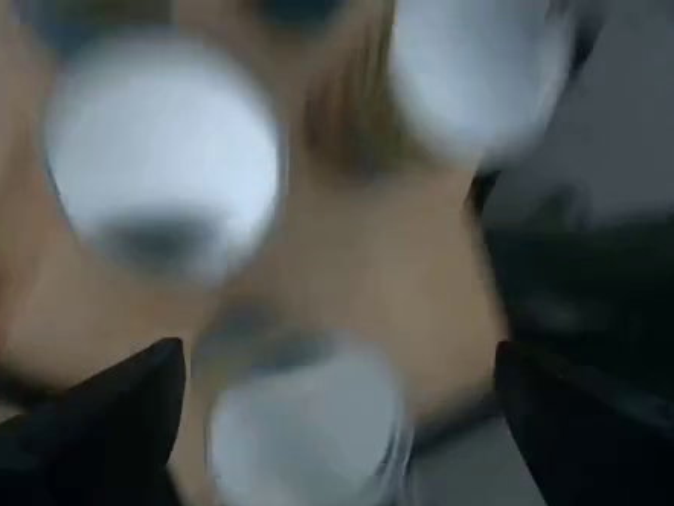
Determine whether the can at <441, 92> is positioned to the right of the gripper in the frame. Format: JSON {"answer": true}
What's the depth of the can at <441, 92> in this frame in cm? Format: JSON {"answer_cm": 16.0}
